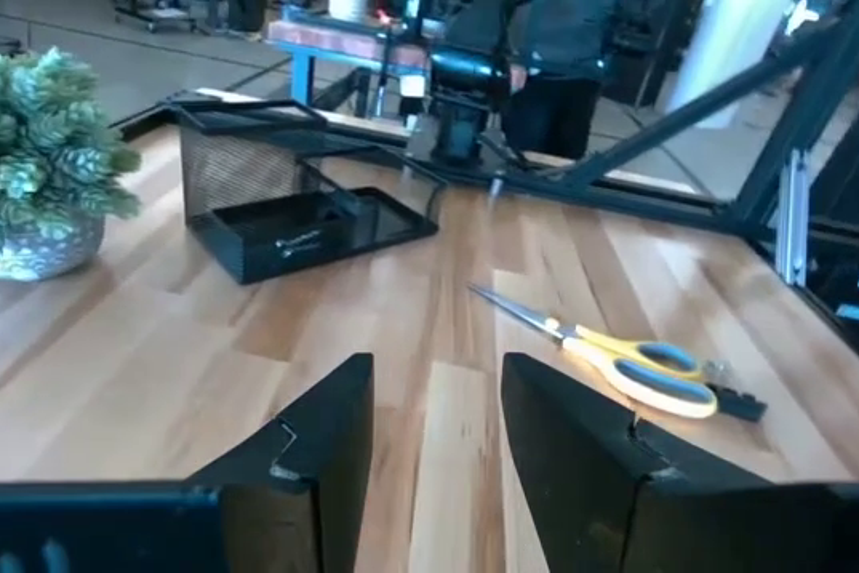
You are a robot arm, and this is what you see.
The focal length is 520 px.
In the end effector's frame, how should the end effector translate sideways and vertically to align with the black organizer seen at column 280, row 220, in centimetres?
To line the gripper up with the black organizer seen at column 280, row 220 in its own frame, it should move 11.1 centimeters left and 3.7 centimeters down.
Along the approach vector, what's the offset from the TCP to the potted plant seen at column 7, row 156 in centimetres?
Still 18.8 centimeters.
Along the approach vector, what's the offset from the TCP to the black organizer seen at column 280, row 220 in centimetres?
Still 32.9 centimeters.
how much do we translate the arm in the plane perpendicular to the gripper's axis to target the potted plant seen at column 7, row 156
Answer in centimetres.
22.3 centimeters left and 2.9 centimeters up to line up with the potted plant seen at column 7, row 156.
